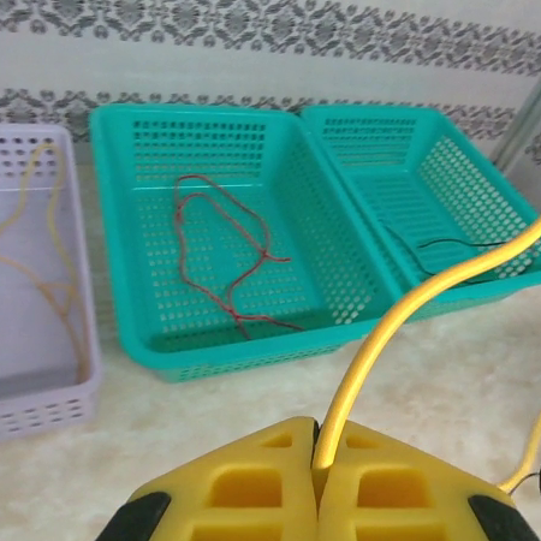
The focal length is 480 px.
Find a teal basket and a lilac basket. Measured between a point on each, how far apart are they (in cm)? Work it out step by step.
Teal basket: at (336, 287), depth ≈ 53.8 cm
Lilac basket: at (12, 381), depth ≈ 41.2 cm
Gap across the image ≈ 30.0 cm
Depth gap = 53.8 - 41.2 = 12.6 cm
Total distance = sqrt(gap across the image^2 + depth gap^2) = sqrt(30.0^2 + 12.6^2) = 32.5 cm
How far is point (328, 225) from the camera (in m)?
0.556
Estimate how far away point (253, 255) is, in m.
0.586
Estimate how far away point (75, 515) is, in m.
0.363
